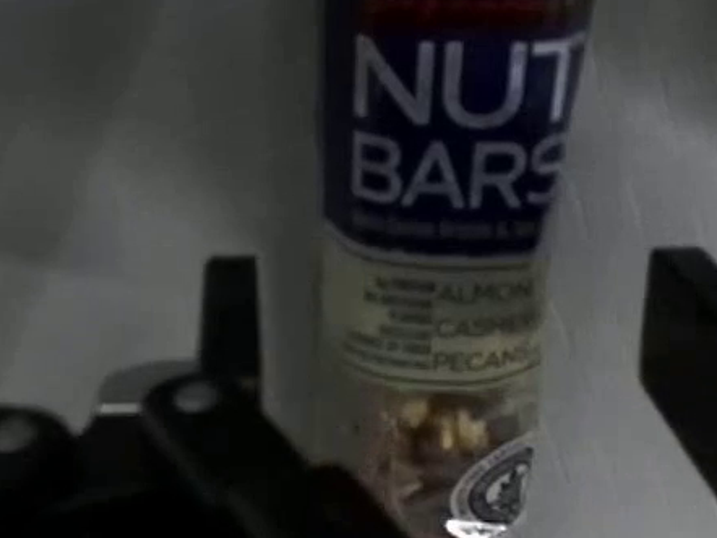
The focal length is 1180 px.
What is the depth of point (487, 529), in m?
0.197
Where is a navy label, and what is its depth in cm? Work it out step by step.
Pixel: (456, 23)
Edge pixels: (325, 93), (572, 101)
Size in pixels = √((572 − 325)² + (101 − 93)²) = 247 px
True size ≈ 3.3 cm
Distance from the camera = focal length × true size ÷ size in pixels = 1180 × 3.3 ÷ 247 = 15.8 cm
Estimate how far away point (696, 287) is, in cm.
15.0
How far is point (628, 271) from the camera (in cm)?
19.3
